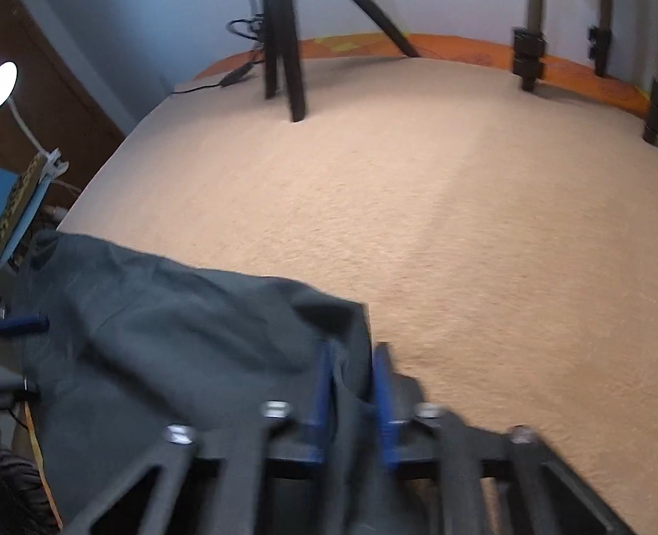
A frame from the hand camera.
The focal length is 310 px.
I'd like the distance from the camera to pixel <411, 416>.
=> around 78 mm
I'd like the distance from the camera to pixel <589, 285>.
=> around 107 mm
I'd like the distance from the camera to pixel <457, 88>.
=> around 194 mm
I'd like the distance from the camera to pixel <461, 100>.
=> around 186 mm
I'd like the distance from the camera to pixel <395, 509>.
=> around 82 mm
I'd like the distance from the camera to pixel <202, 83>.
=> around 404 mm
